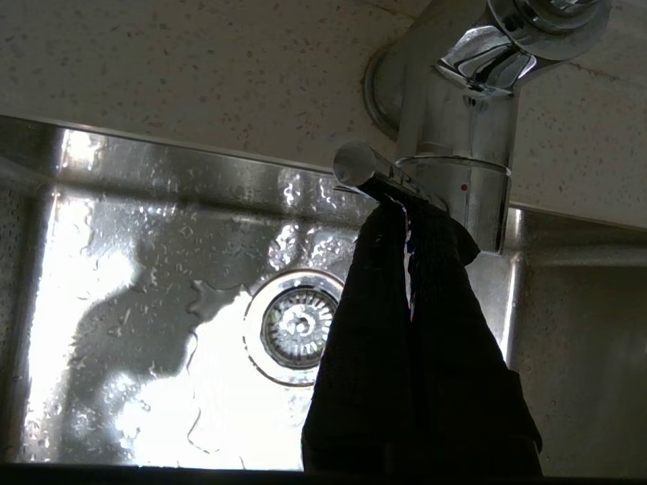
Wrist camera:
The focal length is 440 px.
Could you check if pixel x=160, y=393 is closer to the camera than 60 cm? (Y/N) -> Y.
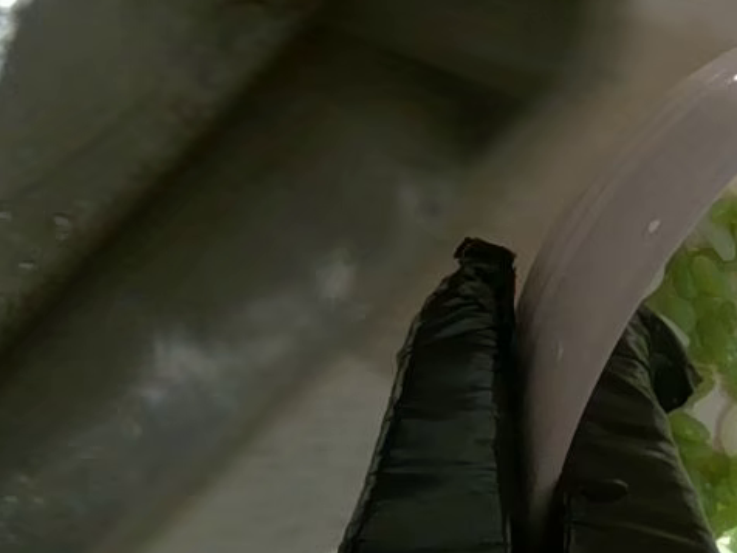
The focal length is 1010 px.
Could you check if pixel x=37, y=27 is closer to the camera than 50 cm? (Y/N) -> Y.
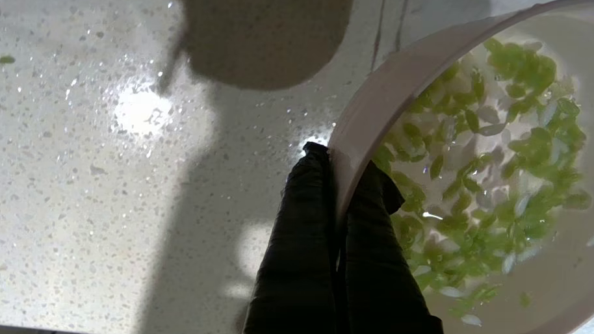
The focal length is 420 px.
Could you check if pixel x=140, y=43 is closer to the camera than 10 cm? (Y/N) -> N.
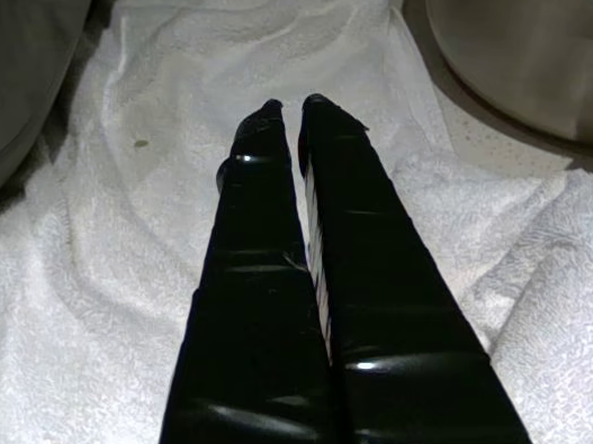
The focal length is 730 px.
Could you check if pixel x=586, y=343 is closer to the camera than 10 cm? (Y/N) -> N.
